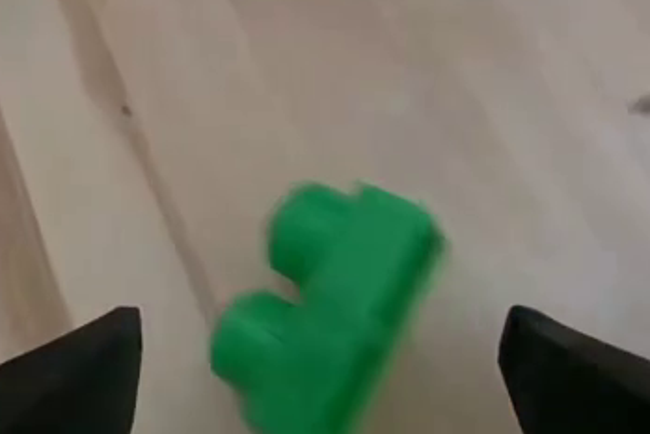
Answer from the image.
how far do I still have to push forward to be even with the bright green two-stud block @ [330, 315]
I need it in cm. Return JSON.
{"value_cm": 2.1}

